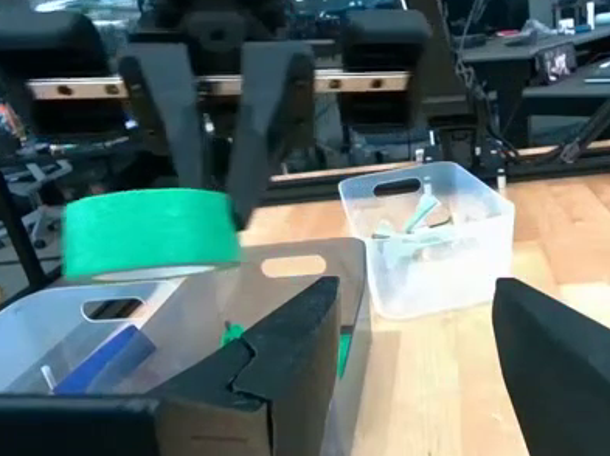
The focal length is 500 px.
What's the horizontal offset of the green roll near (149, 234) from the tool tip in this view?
0.079 meters left
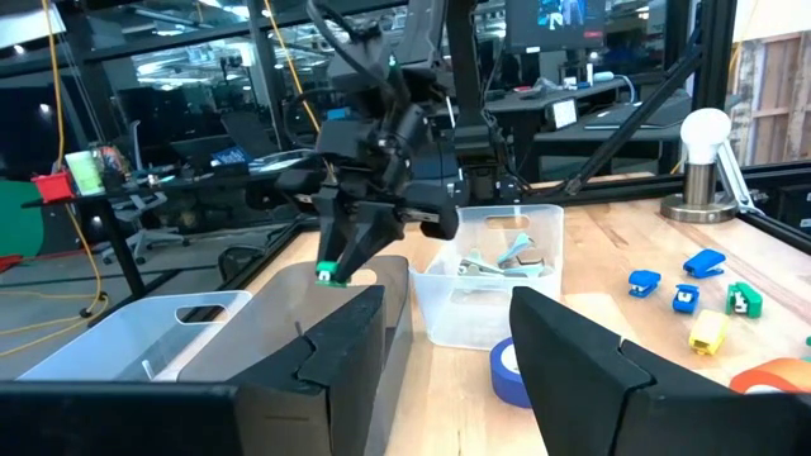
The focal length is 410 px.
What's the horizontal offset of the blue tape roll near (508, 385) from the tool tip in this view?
0.070 meters right
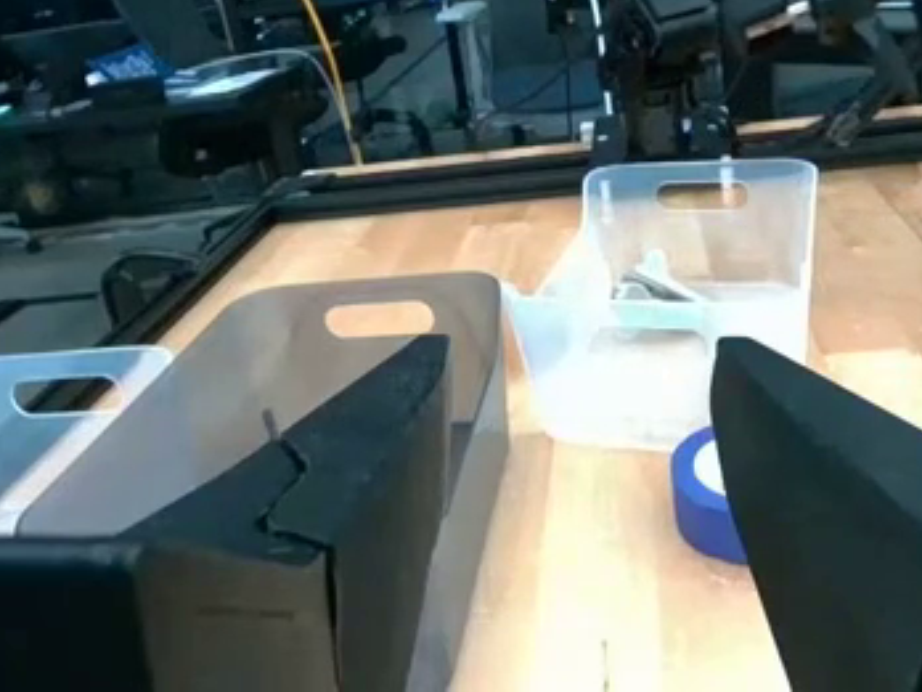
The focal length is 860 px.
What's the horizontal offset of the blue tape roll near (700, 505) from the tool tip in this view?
0.070 meters right
